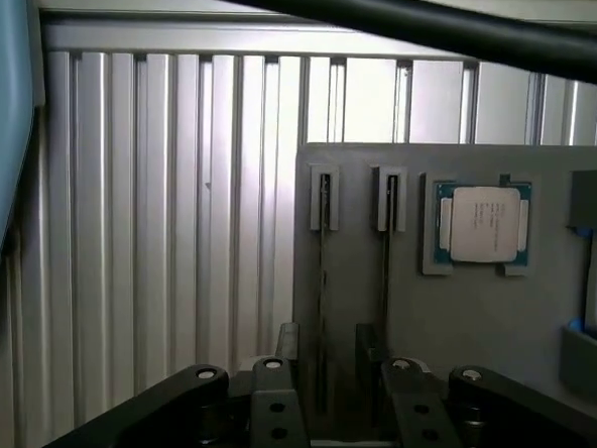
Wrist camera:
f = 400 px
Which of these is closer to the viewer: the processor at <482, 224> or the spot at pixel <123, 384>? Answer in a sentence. Of the processor at <482, 224> and the spot at pixel <123, 384>, nearest the camera position is the processor at <482, 224>.
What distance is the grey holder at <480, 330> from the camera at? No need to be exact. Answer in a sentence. The camera's distance to the grey holder at <480, 330> comes out to 24 cm.
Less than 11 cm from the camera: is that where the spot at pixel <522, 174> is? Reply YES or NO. NO
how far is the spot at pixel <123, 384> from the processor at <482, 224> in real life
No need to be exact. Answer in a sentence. distance from the processor at <482, 224> to the spot at pixel <123, 384> is roughly 25 cm
